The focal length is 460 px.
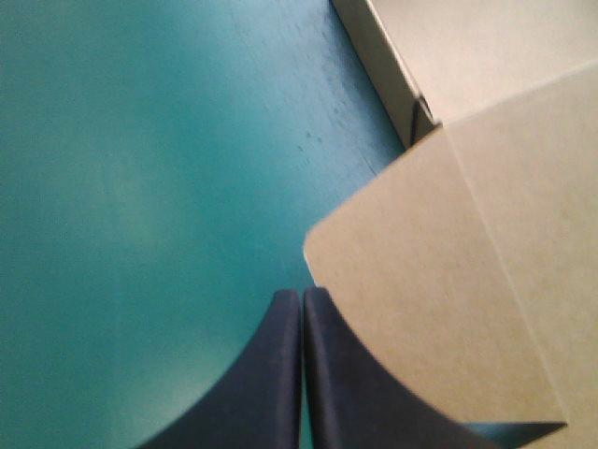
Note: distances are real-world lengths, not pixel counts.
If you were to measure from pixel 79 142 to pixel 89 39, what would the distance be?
103mm

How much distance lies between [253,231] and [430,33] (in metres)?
0.21

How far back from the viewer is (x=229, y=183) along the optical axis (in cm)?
36.2

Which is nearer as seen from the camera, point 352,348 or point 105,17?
point 352,348

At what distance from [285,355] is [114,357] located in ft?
0.97

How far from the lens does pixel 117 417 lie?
0.32 meters

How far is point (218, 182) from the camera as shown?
0.36 meters

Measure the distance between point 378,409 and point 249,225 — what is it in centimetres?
28.6

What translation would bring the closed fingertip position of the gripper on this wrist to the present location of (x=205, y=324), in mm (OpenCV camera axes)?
(-66, 56, 211)

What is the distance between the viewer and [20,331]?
0.35 metres

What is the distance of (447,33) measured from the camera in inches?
14.61

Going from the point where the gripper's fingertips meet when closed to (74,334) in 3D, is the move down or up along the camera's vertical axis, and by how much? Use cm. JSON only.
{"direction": "down", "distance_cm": 6.7}

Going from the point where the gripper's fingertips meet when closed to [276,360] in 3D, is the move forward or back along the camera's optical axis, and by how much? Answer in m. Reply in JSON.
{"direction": "back", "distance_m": 0.037}

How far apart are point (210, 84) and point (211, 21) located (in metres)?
0.06

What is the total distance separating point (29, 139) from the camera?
406 millimetres

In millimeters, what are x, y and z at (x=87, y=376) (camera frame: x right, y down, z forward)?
(-150, 126, 336)

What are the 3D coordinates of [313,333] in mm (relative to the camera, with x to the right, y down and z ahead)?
(4, 27, 93)

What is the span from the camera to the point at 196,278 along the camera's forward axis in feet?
1.12

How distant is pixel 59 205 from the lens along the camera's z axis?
15.01 inches

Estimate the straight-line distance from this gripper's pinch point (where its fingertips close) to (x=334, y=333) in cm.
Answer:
3.0

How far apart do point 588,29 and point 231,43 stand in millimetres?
281

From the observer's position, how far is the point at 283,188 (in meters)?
0.35

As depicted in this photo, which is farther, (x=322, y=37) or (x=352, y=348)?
(x=322, y=37)

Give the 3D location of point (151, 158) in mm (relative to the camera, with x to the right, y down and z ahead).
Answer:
(-118, -35, 380)

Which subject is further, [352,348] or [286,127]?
[286,127]
